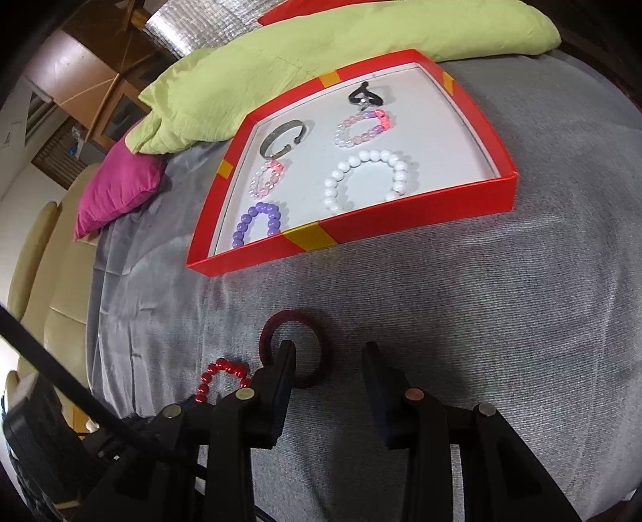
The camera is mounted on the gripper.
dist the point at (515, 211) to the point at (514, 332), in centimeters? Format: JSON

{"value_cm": 7.3}

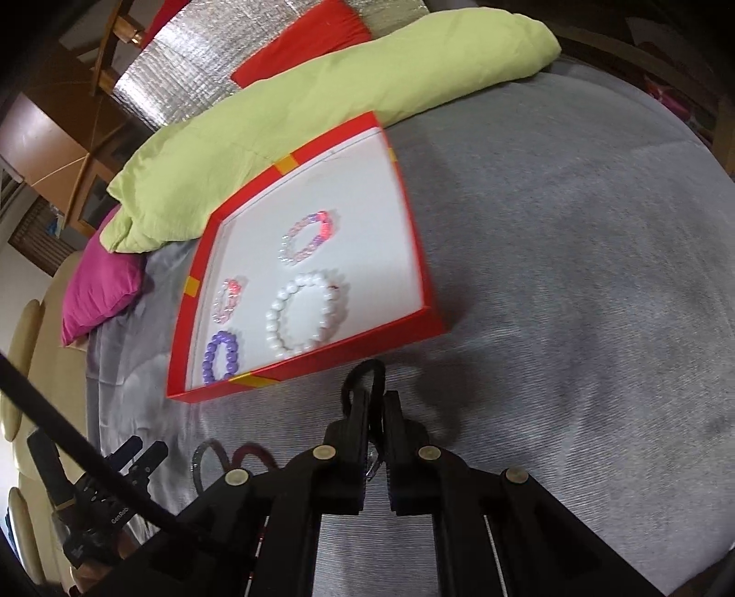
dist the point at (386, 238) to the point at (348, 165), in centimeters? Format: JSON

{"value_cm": 13.0}

